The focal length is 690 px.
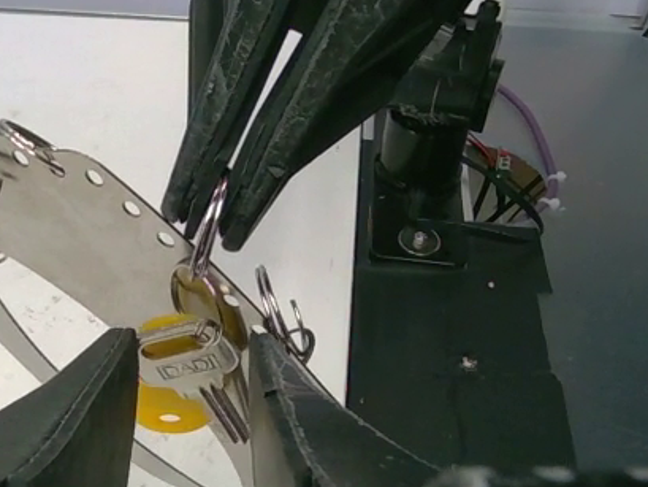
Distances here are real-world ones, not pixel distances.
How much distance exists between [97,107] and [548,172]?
402 millimetres

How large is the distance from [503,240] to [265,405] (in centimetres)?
46.3

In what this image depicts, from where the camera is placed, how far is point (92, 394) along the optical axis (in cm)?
9.8

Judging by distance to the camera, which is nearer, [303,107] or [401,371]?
[303,107]

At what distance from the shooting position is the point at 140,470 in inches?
15.22

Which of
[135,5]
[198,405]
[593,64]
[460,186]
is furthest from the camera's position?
[135,5]

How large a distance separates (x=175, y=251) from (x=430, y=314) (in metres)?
0.36

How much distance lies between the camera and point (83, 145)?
0.59 meters

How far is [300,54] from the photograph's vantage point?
0.13 m

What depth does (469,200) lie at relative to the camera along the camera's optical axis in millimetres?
573

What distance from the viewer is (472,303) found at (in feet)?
1.62

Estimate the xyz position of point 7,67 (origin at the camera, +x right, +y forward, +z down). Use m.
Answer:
(-0.324, 0.665, -0.181)

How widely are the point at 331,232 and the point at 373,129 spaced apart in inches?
5.16

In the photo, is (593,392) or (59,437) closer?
(59,437)

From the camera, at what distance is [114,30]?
724 millimetres

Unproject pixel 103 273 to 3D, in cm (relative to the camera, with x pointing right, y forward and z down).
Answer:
(-4.7, 14.3, 0.6)

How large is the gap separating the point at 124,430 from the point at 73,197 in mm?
47

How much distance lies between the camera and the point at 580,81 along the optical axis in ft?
2.30

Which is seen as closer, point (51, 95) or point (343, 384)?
point (343, 384)

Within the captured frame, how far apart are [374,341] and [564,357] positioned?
0.403 feet

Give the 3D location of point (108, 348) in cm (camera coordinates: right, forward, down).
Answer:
(-4.0, 12.4, 2.0)

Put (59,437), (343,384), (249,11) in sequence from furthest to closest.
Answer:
(343,384), (249,11), (59,437)

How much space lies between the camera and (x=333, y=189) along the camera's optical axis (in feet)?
1.87
